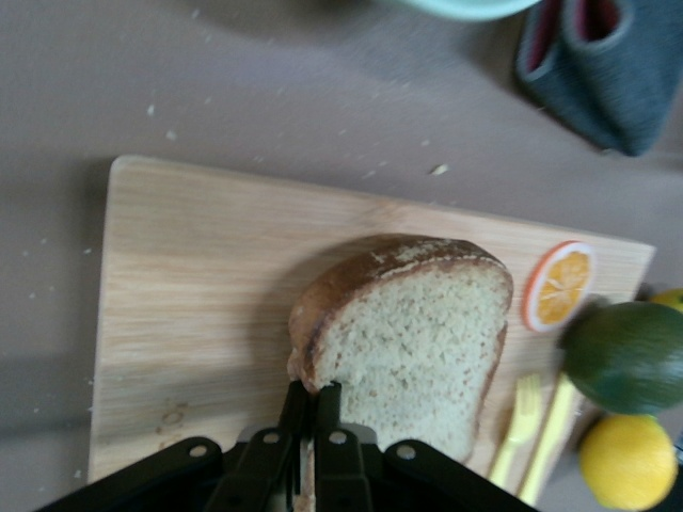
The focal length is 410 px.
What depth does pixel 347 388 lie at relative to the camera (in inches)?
6.16

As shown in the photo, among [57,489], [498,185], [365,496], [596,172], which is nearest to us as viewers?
[365,496]

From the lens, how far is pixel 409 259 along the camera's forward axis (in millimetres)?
150

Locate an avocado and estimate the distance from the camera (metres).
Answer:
[626, 355], 0.222 metres

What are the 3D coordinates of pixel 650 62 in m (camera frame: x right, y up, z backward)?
(0.129, 0.082, -0.172)

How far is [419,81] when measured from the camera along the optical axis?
172 mm

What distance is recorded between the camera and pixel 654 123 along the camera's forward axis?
0.209 metres

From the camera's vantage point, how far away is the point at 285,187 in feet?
0.490

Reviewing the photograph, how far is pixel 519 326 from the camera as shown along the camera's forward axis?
0.788ft

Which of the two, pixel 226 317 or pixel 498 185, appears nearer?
pixel 226 317

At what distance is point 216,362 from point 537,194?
189mm

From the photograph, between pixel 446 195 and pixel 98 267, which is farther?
pixel 446 195

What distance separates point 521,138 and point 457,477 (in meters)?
0.171

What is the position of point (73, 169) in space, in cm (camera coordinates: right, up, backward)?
(-8.4, 2.8, -12.7)

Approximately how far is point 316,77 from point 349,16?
0.080 ft

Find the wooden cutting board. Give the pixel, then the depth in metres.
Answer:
(203, 288), 0.147 metres

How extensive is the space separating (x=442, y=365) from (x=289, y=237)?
0.087 metres

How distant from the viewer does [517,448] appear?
0.292 m

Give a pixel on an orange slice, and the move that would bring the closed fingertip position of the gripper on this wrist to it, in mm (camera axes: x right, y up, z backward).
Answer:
[557, 283], offset (133, 45, -72)

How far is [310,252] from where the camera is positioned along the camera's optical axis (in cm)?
16.2
